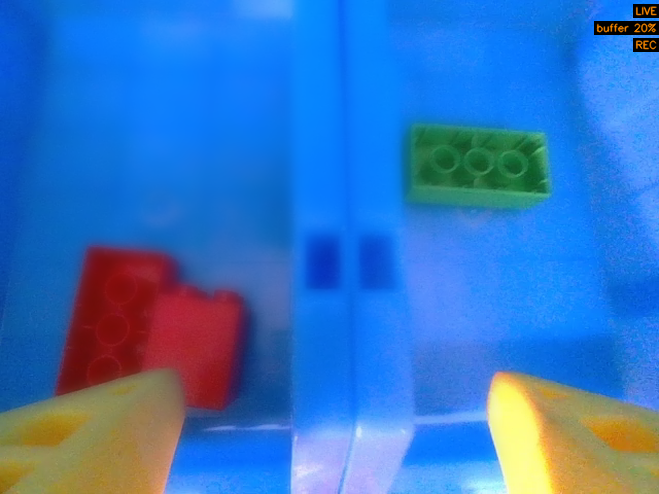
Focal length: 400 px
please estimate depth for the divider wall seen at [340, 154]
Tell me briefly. The depth is 0.083 m.
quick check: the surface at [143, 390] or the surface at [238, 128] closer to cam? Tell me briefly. The surface at [143, 390], I think.
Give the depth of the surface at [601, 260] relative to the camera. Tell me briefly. 0.194 m, roughly.
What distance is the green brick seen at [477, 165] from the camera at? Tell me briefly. Depth: 0.186 m.
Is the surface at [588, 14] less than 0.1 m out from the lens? No
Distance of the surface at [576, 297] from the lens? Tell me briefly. About 0.191 m from the camera.
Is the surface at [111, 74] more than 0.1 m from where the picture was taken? Yes
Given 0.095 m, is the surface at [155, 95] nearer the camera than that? No
